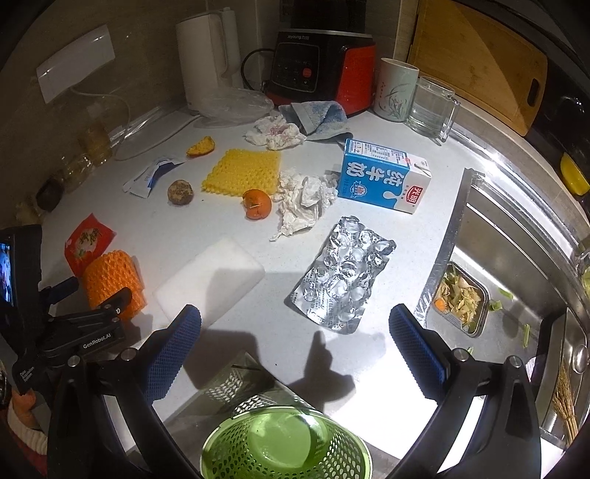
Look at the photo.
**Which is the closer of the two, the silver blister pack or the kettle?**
the silver blister pack

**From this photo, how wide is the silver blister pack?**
6 cm

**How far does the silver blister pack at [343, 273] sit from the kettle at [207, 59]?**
48 cm

